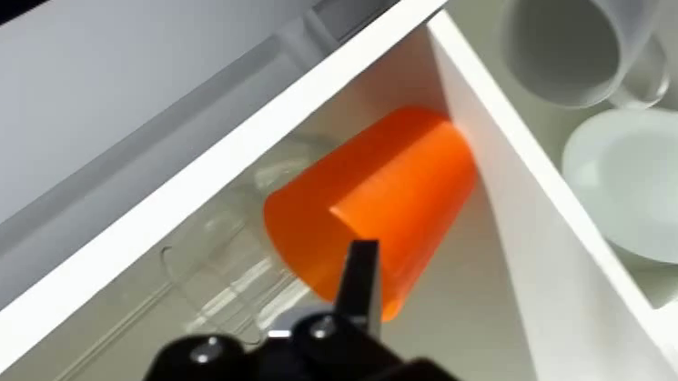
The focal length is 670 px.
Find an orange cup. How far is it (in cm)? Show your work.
Position in the image: (385, 189)
Edges: (337, 148), (423, 268)
Size in pixels = √((423 − 337)² + (268 − 148)²) = 148 px
Physical size ≈ 6.7 cm
Depth = focal length × physical size ÷ size in pixels = 670 × 6.7 ÷ 148 = 30.3 cm
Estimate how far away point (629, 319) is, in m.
0.34
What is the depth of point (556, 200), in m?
0.32
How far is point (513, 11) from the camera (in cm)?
44.9
